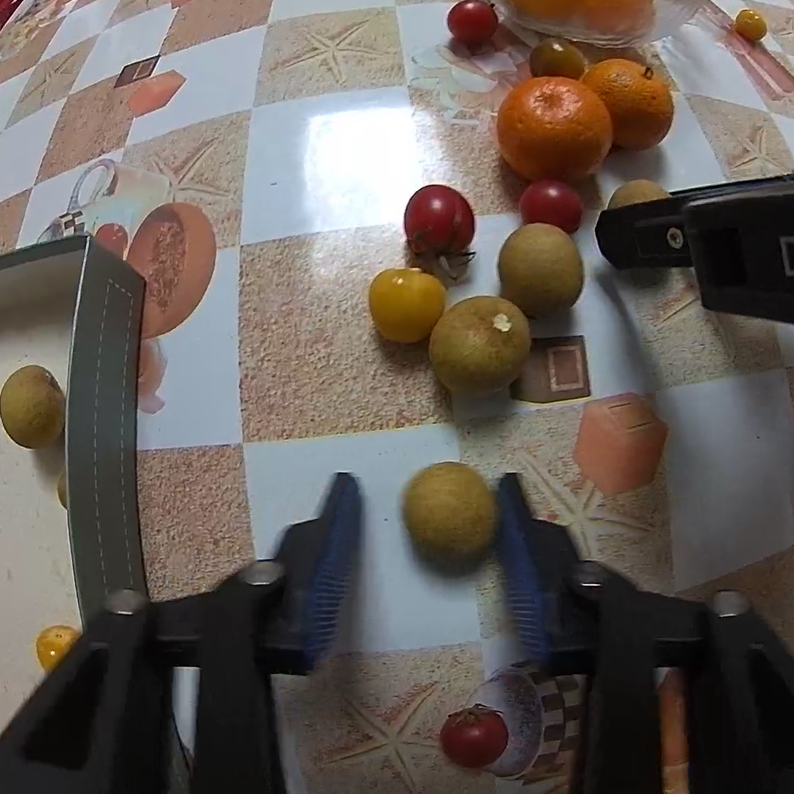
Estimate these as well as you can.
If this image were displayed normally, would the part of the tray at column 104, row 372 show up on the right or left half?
left
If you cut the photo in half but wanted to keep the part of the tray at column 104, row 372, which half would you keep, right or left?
left
